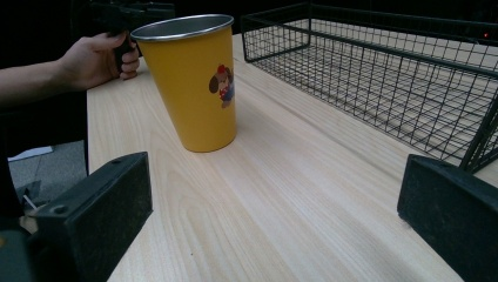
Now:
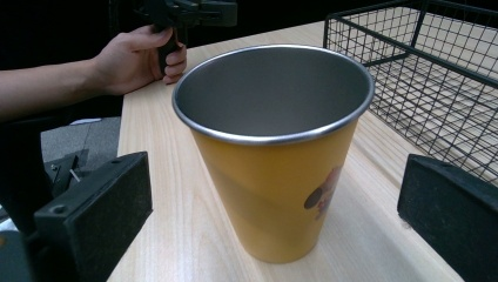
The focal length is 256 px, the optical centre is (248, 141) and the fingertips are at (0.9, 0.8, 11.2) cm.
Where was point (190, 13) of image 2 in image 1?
[140, 17]
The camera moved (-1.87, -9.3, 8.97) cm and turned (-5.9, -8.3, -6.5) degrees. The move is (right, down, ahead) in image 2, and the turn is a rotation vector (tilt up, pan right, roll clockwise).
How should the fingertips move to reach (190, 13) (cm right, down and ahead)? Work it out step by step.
In image 1: (140, 17)
Lens distortion: small
Without the rotation = (140, 17) rotated by (5.9, 8.3, 6.5) degrees = (193, -20)
Parallax in y = -20 - 13 = -33 px
Pixels from centre = -20 - 141 = -161 px
Depth = (focal length * move down - pixels from centre * move ahead) / parallax = (256 * (-9.3) - (-161) * 8.97) / (-33) = (-2380.8 - (-1444.17)) / (-33) = -936.63 / (-33) = 28.4 cm
Right of the camera ≈ -6.4 cm
Down from the camera ≈ -14.3 cm
From the fingertips = (right, down, depth) - fingertips = (-6.4, -14.3, 28.4) - (0.9, 0.8, 11.2) = (-7.3, -15.1, 17.2) cm
Between the fingers? no
